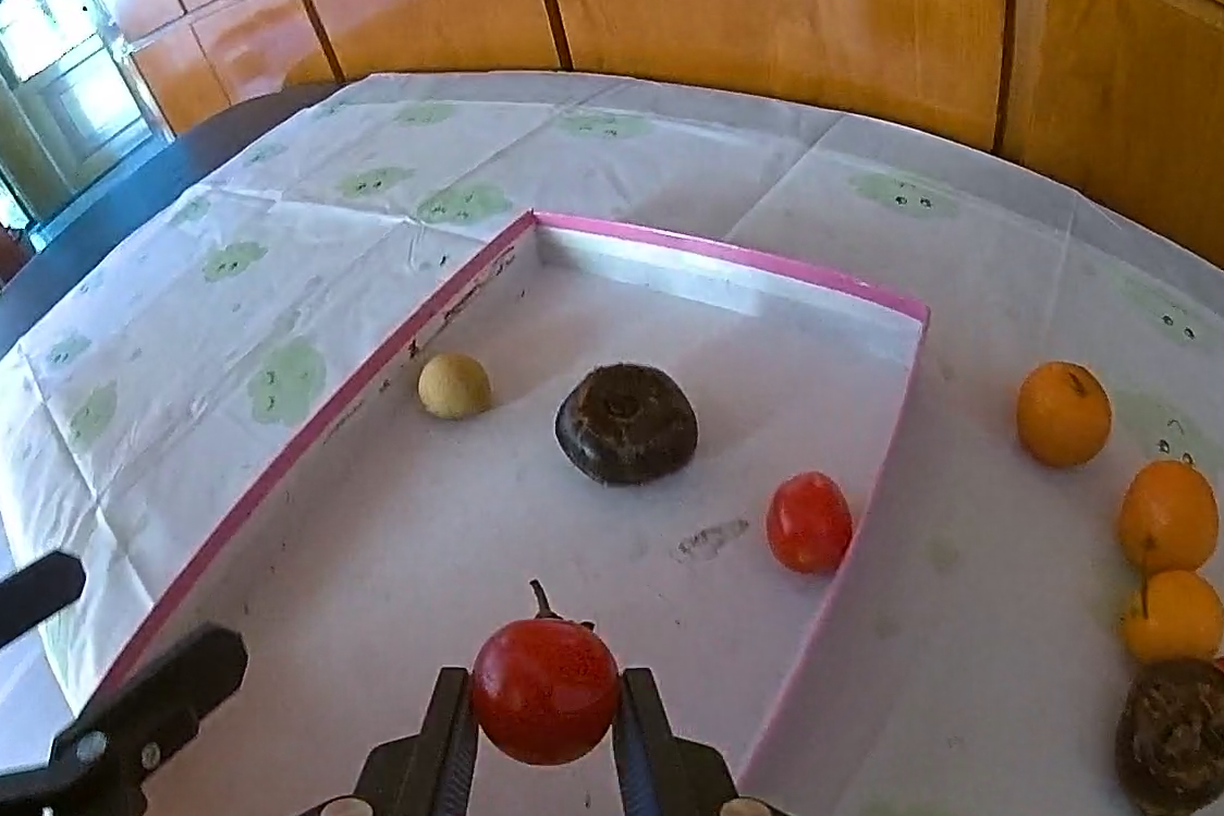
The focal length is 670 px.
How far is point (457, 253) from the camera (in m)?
0.349
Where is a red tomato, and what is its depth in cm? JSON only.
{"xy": [808, 522], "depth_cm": 18.4}
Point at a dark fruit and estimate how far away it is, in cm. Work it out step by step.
Location: (626, 424)
Endpoints: (555, 424), (697, 424)
Size in pixels = 697 - 555 = 142 px
Physical size ≈ 4.7 cm
Depth = focal length · physical size / size in pixels = 670 · 4.7 / 142 = 22.2 cm
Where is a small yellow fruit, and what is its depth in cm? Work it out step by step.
Location: (451, 385)
Endpoints: (418, 386), (490, 386)
Size in pixels = 490 - 418 = 72 px
Physical size ≈ 2.8 cm
Depth = focal length · physical size / size in pixels = 670 · 2.8 / 72 = 26.1 cm
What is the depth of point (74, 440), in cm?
35.4
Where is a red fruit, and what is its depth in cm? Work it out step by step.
Location: (542, 674)
Endpoints: (489, 640), (602, 737)
Size in pixels = √((602 - 489)² + (737 - 640)²) = 149 px
Physical size ≈ 2.6 cm
Depth = focal length · physical size / size in pixels = 670 · 2.6 / 149 = 11.7 cm
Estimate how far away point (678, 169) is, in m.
0.356
